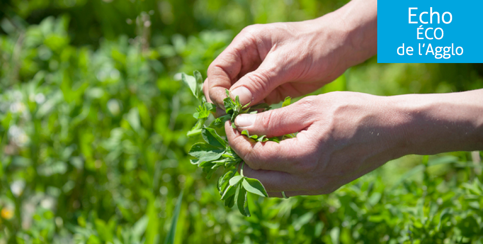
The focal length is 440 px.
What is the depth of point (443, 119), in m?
0.341
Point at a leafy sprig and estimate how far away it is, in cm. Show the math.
Pixel: (221, 147)
Edges: (197, 70), (246, 216)
Apparent size = √((246 − 197)² + (216 − 70)²) = 154 px
Physical size ≈ 12.5 cm
Depth = focal length × physical size / apparent size = 440 × 12.5 / 154 = 35.7 cm
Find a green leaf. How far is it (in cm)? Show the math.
Pixel: (206, 152)
Edges: (189, 150), (222, 154)
Apparent size = √((222 − 189)² + (154 − 150)²) = 33 px
Physical size ≈ 2.7 cm
Depth = focal length × physical size / apparent size = 440 × 2.7 / 33 = 36.0 cm
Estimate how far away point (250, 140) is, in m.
0.349
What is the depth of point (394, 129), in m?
0.345
